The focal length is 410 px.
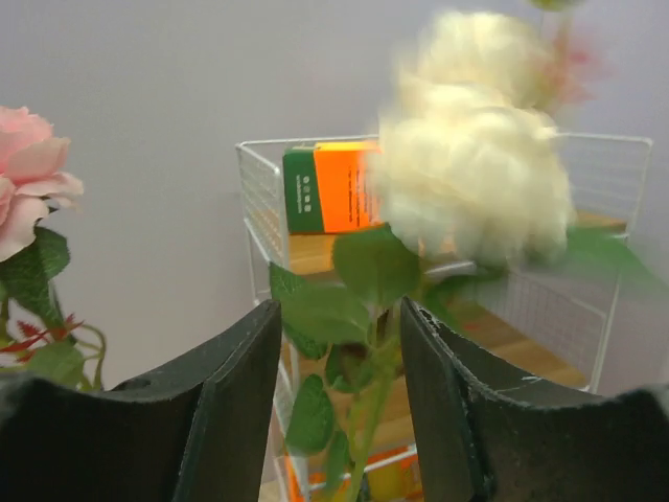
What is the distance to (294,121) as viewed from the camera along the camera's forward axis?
1.487ft

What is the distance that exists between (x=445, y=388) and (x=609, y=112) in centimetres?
47.5

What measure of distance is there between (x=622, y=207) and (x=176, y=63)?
0.464m

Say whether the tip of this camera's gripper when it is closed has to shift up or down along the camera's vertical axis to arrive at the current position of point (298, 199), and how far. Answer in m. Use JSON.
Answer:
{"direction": "up", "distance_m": 0.064}

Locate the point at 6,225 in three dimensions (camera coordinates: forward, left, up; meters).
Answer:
(0.137, 0.113, 0.011)

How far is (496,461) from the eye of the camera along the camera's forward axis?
2.32 inches

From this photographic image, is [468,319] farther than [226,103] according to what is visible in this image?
Yes

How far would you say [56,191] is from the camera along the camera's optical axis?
153 millimetres

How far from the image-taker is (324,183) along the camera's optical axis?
319 millimetres

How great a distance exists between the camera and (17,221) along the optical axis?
138 millimetres

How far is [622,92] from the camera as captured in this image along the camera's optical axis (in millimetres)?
418

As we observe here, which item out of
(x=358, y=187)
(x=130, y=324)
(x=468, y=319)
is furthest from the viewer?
(x=468, y=319)

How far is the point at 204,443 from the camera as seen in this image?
6.6cm

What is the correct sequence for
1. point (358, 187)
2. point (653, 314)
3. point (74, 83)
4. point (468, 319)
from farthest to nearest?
point (468, 319)
point (653, 314)
point (74, 83)
point (358, 187)

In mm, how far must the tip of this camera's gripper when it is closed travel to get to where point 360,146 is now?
202

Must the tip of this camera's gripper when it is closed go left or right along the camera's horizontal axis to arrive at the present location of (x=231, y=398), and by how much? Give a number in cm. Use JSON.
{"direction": "left", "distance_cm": 2.1}

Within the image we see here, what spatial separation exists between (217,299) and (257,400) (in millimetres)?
401

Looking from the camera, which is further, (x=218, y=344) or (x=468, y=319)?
(x=468, y=319)

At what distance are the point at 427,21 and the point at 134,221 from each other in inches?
15.46

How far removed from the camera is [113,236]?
1.402ft

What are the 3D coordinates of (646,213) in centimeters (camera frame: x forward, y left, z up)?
(39.9, -29.8, 4.3)

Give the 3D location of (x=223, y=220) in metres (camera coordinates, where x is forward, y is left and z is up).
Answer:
(0.459, 0.134, 0.042)

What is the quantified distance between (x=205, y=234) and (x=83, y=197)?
0.123 meters

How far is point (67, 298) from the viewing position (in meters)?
0.431

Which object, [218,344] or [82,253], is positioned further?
[82,253]

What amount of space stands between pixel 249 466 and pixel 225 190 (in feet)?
1.279

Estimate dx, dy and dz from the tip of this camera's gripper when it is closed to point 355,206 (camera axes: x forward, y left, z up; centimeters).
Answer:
(17.3, -1.2, 5.8)
